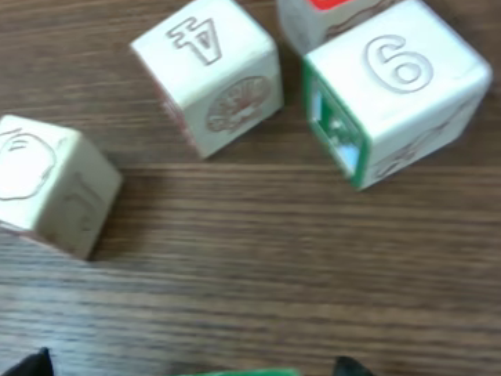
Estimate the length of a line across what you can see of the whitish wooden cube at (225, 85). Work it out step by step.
Actual size ≈ 3.9 cm
Opposite edges: (177, 13), (253, 125)
Apparent size = sqrt((253 - 177)^2 + (125 - 13)^2) = 135 px
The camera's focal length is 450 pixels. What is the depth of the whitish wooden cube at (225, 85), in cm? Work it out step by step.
Distance = focal length * actual size / apparent size = 450 * 3.9 / 135 = 13.0 cm
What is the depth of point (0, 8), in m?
0.200
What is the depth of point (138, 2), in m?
0.177
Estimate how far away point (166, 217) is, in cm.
14.1
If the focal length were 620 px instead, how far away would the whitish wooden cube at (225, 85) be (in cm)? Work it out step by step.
Distance = focal length * actual size / apparent size = 620 * 3.9 / 135 = 17.9 cm
